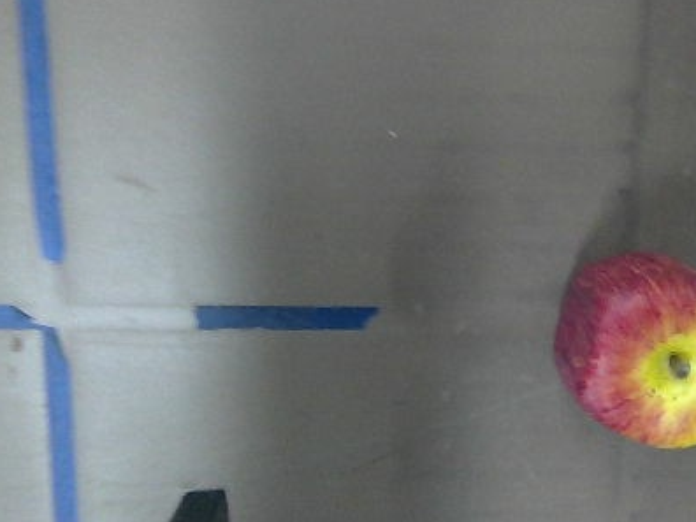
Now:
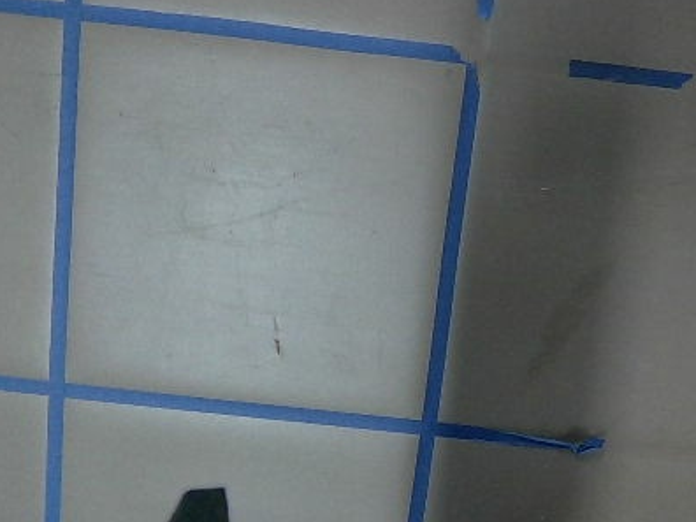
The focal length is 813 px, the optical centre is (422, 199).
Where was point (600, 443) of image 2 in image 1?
out of view
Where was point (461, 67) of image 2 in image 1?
[35, 333]
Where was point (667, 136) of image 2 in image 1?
[355, 396]
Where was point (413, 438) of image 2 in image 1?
out of view
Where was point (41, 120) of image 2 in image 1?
out of view
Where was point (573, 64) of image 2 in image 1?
[202, 311]
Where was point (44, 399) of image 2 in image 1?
out of view
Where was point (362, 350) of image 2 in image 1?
out of view
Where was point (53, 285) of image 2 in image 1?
out of view
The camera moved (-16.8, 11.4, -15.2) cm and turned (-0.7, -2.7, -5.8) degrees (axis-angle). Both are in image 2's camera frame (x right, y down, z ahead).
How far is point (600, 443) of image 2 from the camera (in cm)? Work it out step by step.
Same point in image 1: out of view, so can't triangulate
Depth by eye ~ 52.6 cm
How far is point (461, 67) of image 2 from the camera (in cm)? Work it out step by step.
Same point in image 1: (35, 333)
Lens distortion: small
Corrected for the turn = (35, 333) rotated by (0.7, 2.7, 5.8) degrees = (71, 283)
Shift in x = 71 - 461 = -390 px
Pixels from centre = 71 - 422 = -351 px
Depth = (focal length * move right - pixels from centre * move ahead) / shift = (813 * (-16.8) - (-351) * (-15.2)) / (-390) = (-13658.4 - 5335.2) / (-390) = -18993.6 / (-390) = 48.7 cm
